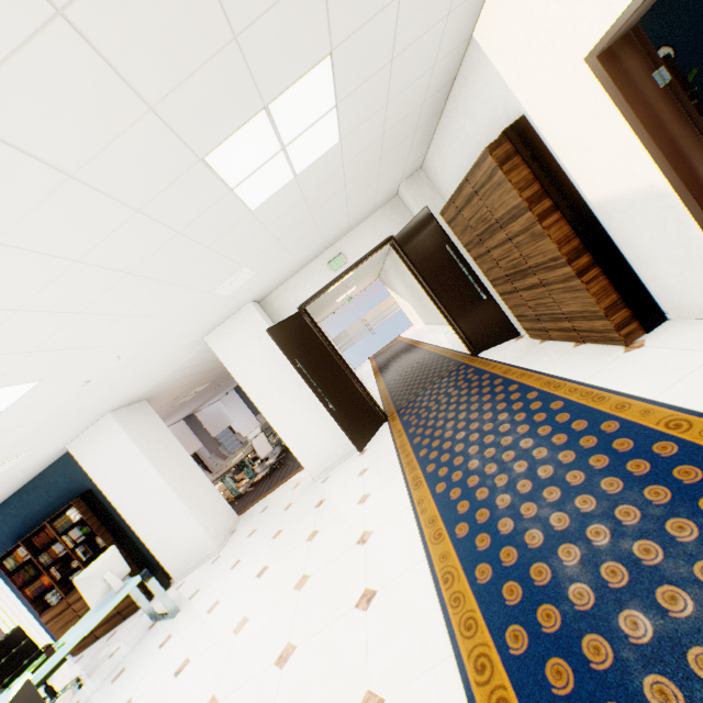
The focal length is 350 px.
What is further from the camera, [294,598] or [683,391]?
[294,598]

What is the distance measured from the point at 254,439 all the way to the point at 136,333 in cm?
533

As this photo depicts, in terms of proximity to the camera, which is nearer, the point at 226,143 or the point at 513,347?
the point at 226,143

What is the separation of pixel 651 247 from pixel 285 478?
22.8 ft

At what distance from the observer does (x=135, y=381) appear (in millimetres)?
5352

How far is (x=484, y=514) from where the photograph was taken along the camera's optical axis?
8.21 ft

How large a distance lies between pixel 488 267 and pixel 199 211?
357 cm

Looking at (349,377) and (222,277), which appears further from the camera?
(349,377)

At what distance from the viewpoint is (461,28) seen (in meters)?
2.77

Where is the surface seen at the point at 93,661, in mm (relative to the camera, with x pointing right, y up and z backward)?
(-3902, -4700, -5324)

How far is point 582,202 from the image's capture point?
309 cm

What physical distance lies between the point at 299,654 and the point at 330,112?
3.95 metres

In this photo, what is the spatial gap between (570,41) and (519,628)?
350 cm

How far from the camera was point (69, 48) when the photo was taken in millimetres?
1232

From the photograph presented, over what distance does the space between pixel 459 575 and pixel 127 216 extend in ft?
9.88

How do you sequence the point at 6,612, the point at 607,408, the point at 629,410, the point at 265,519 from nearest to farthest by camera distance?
1. the point at 629,410
2. the point at 607,408
3. the point at 265,519
4. the point at 6,612

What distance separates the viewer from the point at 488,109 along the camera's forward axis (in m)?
3.39

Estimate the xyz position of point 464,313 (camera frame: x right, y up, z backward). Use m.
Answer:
(1.87, 0.63, -5.82)

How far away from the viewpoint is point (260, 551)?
4.73m

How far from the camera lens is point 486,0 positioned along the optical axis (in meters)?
2.66

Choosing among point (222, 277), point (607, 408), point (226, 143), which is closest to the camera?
point (226, 143)

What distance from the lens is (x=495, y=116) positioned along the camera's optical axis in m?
3.37

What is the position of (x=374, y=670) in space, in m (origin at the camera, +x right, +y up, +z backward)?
(0.13, -1.82, -2.01)
